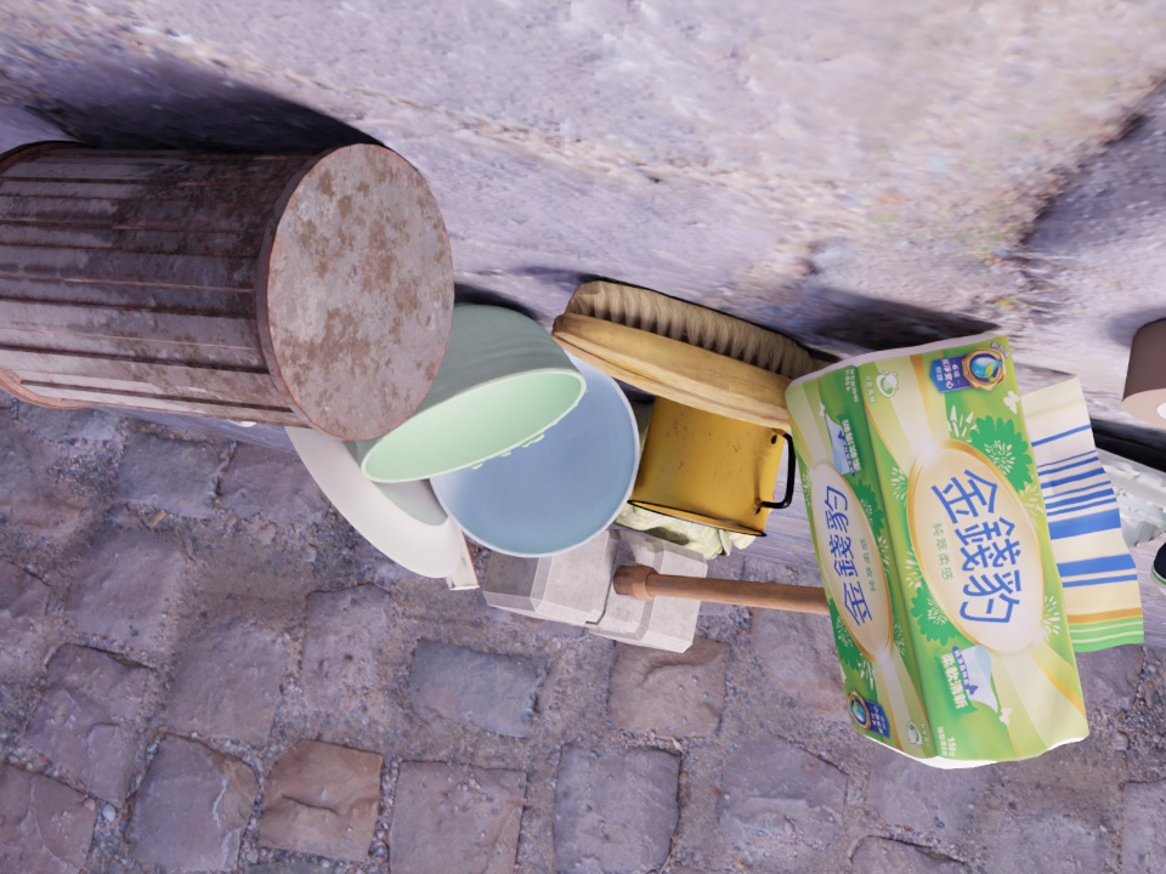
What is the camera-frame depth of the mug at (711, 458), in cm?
78.2
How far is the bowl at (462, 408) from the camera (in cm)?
70.2
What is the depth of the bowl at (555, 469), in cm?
80.5
